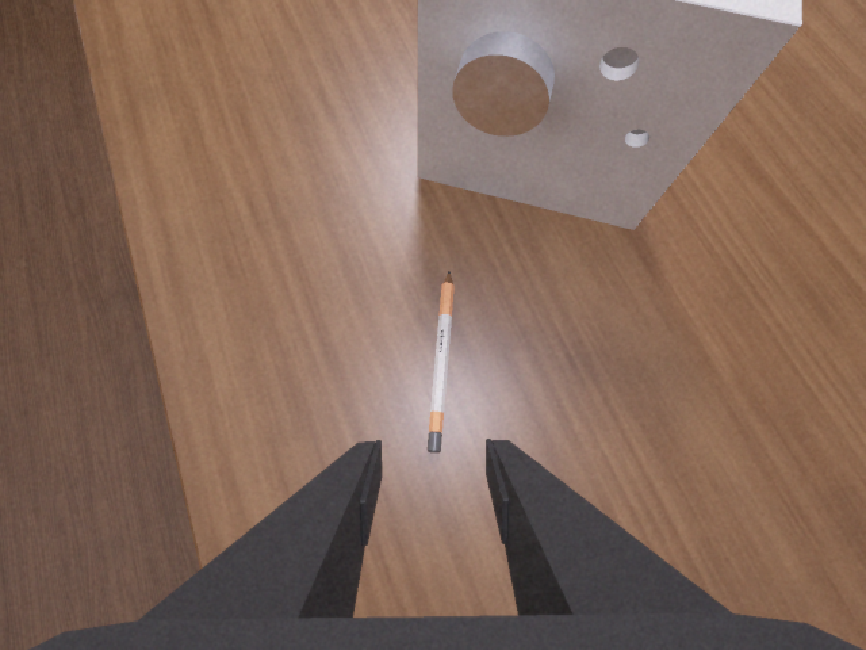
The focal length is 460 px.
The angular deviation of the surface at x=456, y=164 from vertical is 0°.
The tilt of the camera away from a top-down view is 20°.
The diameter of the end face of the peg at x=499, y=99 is 2 in.
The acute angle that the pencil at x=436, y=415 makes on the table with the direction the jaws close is 84°.
